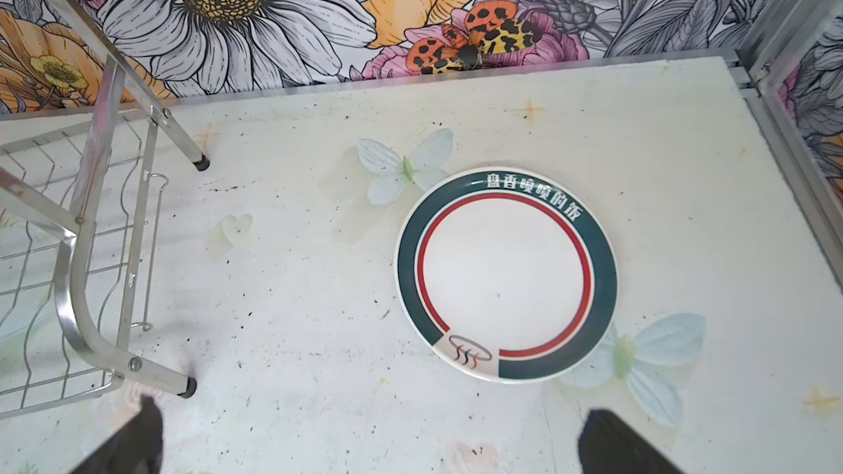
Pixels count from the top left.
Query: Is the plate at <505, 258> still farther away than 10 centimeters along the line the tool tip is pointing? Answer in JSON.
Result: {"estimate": true}
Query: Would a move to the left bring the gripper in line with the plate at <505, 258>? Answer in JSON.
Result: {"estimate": false}
